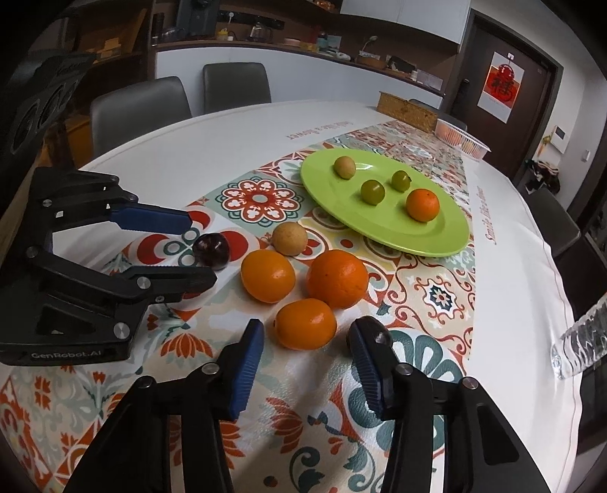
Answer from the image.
Operator: Which way, left or right in the camera's view, would the dark fruit located at [211, 248] move if kicked on the side turned toward the orange located at [338, 278]?
A) left
B) right
Robot: A
Operator: Mirror the photo across its vertical centre line. From the orange located at [338, 278], which way is the dark fruit located at [211, 248] now, left or right?
A) left
B) right
Robot: B
